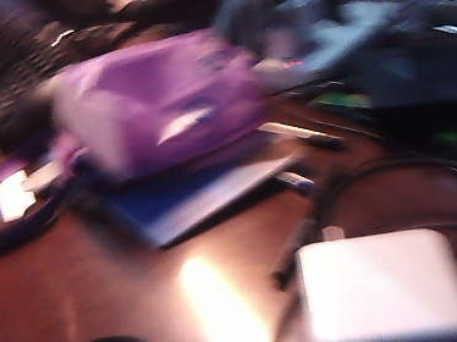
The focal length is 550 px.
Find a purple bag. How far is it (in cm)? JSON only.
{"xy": [150, 106], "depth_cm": 41.3}
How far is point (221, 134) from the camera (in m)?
0.435
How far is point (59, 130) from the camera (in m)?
0.513
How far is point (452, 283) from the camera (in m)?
0.281
